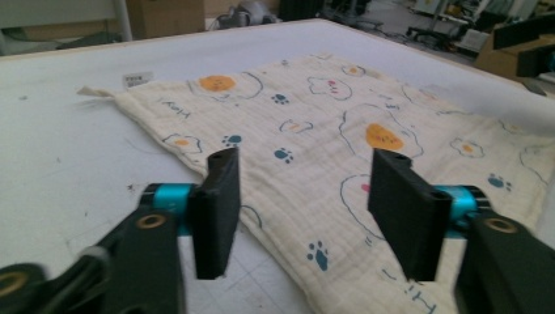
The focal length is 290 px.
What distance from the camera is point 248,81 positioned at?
0.312 meters

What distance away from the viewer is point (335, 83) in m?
0.337

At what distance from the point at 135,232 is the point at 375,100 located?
0.975 feet

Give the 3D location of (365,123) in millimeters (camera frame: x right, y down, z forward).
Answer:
(83, -32, 269)

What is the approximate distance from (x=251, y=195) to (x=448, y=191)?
0.403 ft

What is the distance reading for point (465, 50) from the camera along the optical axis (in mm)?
2912

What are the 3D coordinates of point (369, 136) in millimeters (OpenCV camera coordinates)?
(81, -18, 251)

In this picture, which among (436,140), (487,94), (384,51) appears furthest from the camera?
(384,51)

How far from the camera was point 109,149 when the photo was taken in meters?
0.199

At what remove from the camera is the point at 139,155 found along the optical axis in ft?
0.653

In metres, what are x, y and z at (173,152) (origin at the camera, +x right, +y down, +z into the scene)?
(-0.075, -0.003, 0.205)

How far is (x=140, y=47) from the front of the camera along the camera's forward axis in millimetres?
357

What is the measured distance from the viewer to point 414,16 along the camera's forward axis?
3.899m

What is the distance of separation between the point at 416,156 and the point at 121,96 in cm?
26.4

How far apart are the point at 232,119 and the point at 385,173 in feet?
0.579

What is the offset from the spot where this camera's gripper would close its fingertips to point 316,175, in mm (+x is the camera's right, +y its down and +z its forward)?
(18, 6, 89)

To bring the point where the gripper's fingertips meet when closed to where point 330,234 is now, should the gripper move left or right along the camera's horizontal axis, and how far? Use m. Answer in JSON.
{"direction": "right", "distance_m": 0.021}

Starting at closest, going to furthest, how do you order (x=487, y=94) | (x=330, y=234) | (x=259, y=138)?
(x=330, y=234)
(x=259, y=138)
(x=487, y=94)

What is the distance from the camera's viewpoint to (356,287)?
0.140 m

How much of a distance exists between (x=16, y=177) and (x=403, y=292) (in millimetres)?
230

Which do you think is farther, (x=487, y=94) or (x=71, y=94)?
(x=487, y=94)

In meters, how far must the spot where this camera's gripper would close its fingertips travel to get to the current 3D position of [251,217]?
0.066

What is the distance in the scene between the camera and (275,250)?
15.2 cm

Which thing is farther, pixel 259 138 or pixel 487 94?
pixel 487 94

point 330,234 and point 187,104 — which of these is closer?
point 330,234

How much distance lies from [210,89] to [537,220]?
0.285 metres

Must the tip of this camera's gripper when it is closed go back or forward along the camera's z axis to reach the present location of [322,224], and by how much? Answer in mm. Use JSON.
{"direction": "forward", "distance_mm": 55}
